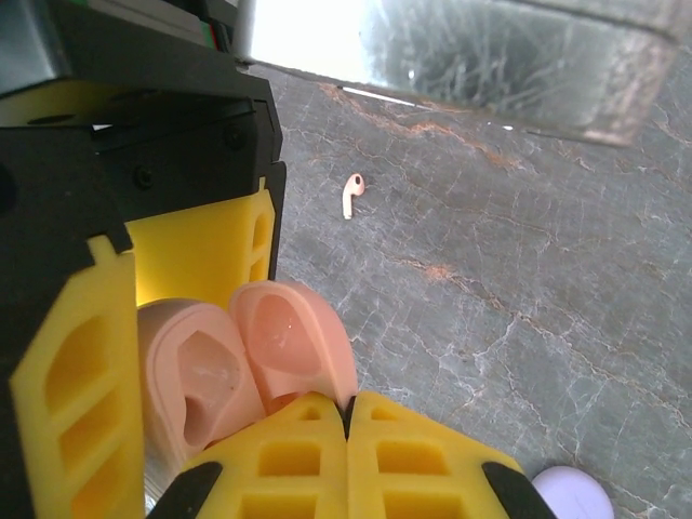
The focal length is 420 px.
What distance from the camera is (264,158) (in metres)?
0.097

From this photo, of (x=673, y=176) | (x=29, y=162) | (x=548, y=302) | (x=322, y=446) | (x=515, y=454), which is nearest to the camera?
(x=29, y=162)

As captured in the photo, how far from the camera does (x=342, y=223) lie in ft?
1.012

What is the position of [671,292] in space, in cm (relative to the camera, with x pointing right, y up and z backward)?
(22.6, -2.6, -29.4)

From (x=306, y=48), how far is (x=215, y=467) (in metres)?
0.058

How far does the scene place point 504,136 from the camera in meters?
0.324

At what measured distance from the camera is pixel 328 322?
8.7 cm

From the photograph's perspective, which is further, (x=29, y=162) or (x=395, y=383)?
(x=395, y=383)

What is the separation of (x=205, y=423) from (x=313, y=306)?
0.029 meters

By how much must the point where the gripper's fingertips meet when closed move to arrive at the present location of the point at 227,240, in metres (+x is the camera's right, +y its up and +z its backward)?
(-0.028, 0.039, -0.003)

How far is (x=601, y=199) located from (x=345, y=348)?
0.970 feet

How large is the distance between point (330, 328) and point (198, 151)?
0.046 m

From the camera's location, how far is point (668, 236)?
303 mm

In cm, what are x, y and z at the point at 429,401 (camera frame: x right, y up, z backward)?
(5.3, -9.6, -27.9)

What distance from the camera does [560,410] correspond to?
0.276 metres

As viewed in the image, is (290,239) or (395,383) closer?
(395,383)

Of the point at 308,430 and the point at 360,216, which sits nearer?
the point at 308,430

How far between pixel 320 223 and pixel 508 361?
0.162 m

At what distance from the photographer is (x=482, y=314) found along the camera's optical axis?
29.2cm

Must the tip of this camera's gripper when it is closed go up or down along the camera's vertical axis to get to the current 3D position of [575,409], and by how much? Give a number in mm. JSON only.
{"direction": "down", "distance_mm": 66}

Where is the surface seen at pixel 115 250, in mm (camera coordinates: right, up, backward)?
(-32, 1, -57)

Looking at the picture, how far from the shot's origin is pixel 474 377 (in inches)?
11.10

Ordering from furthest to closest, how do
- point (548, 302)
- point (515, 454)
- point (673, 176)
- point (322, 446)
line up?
point (673, 176) > point (548, 302) > point (515, 454) > point (322, 446)

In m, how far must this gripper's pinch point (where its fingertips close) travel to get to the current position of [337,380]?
0.014

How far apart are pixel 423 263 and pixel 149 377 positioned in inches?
9.77

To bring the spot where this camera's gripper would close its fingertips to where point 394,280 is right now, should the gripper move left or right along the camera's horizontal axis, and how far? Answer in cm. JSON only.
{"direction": "right", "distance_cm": 3.0}

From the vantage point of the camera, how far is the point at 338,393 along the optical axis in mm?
83
